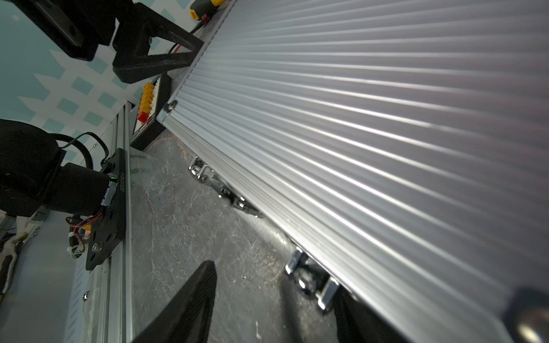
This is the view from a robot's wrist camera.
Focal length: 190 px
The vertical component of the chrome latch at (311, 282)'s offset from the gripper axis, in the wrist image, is 1.2 cm down.
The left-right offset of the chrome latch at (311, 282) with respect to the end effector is 2.2 cm right.
